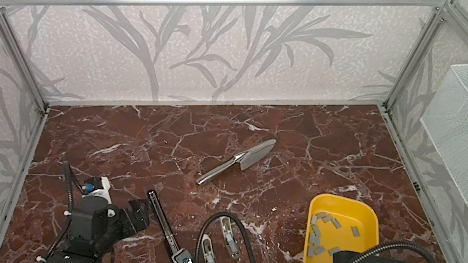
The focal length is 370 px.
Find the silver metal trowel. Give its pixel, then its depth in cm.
(246, 158), 108.1 cm
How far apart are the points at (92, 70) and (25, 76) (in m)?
0.201
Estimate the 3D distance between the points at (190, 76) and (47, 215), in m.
0.596
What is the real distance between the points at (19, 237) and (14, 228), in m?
0.032
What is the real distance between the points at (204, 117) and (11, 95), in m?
0.595
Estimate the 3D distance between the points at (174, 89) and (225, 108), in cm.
18.2
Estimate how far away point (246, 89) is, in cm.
124.2
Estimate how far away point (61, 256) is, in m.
0.634
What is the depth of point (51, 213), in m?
0.981
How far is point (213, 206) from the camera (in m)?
0.996
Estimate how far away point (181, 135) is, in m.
1.152
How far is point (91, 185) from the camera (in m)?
0.768
